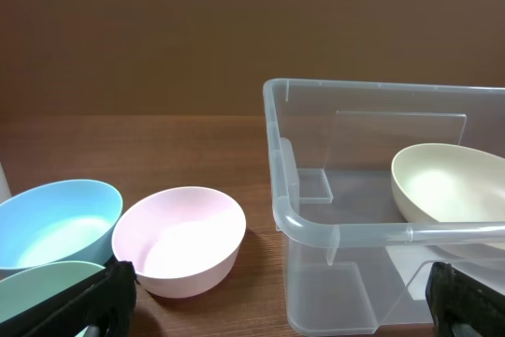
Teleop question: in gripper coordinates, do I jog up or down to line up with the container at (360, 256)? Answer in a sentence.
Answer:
In the gripper's frame, the vertical direction toward the container at (360, 256) is down.
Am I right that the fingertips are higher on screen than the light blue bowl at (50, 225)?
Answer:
No.
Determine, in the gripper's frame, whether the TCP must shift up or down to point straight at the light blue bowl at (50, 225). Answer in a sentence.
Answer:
In the gripper's frame, the vertical direction toward the light blue bowl at (50, 225) is down.
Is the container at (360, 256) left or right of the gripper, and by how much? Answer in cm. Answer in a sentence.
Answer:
Taken left-right from the claw, the container at (360, 256) is located 4.8 centimeters to the right.
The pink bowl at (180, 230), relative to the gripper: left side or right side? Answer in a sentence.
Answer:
The pink bowl at (180, 230) is positioned to the gripper's left.
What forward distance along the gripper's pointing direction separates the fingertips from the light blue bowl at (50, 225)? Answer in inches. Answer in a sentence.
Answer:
In the pointing direction, the distance still to close between the jaws and the light blue bowl at (50, 225) is 7.7 inches.
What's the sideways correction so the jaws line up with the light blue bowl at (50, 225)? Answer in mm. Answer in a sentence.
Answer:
Taken left-right from the claw, the light blue bowl at (50, 225) is located 252 millimeters to the left.
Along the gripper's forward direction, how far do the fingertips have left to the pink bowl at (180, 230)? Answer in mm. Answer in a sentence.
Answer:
Projected onto the approach axis, the distance from the fingertips to the pink bowl at (180, 230) comes to 196 millimeters.
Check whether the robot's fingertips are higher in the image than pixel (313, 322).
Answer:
Yes.
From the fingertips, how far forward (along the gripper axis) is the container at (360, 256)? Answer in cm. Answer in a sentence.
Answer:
Moving straight along its axis, the tool tip reaches the level of the container at (360, 256) after 7.2 centimeters.
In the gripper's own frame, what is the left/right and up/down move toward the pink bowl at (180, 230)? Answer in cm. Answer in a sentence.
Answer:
The sideways and vertical offset from the gripper's axis to the pink bowl at (180, 230) is 11.2 centimeters to the left and 13.3 centimeters down.
